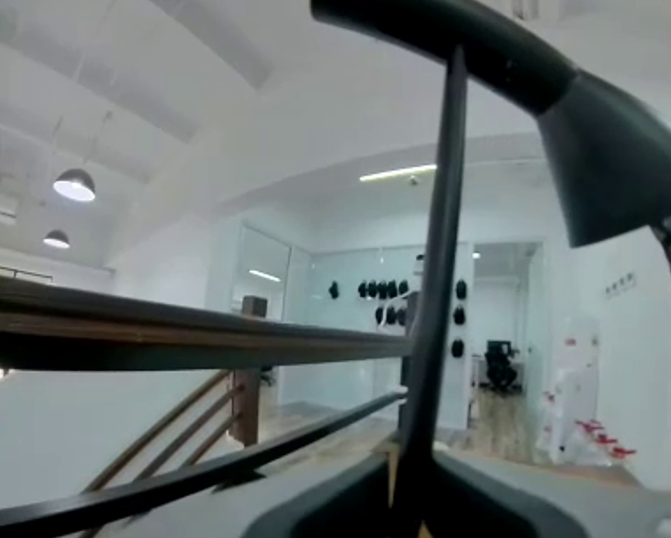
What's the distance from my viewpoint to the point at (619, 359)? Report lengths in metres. 1.07 metres.
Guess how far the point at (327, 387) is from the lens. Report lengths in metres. 3.68 metres.
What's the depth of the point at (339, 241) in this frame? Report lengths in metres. 4.21 metres.
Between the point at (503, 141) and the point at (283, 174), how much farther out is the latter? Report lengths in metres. 0.88 metres.
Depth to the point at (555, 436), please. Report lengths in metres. 1.46 metres.
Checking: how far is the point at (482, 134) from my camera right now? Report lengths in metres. 1.34 metres.
